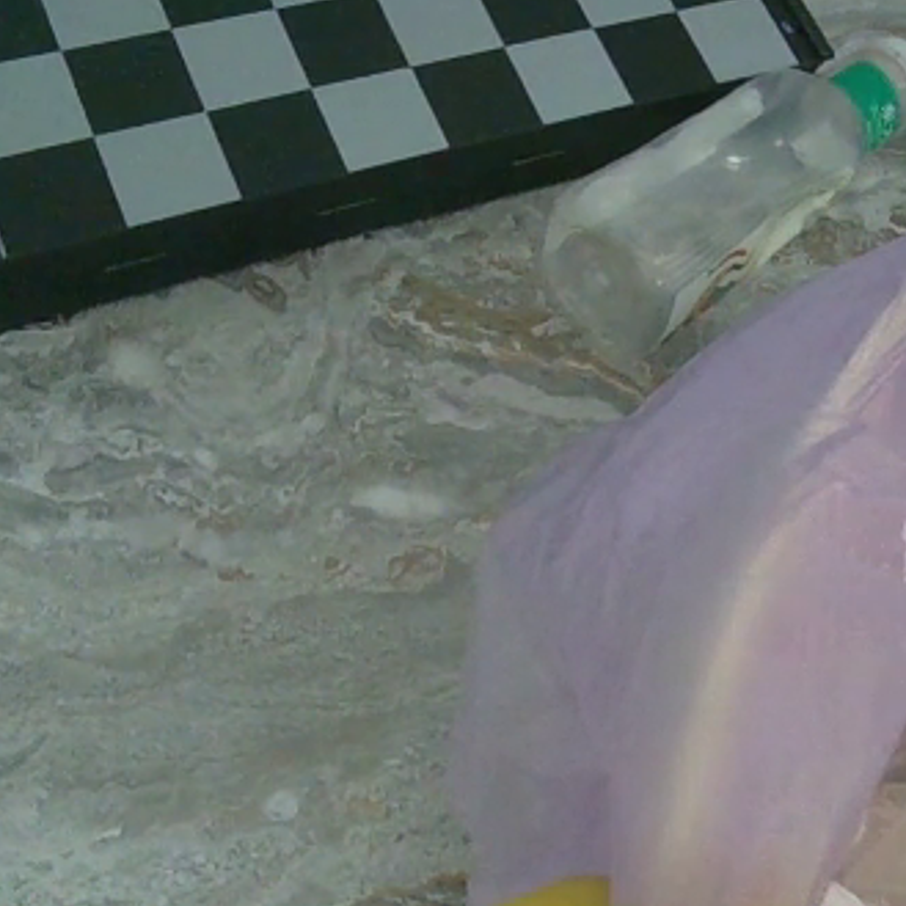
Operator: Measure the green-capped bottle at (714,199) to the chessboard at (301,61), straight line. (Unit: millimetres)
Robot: It comes to 166 mm.
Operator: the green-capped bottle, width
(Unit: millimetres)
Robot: About 63 mm, judging by the image.
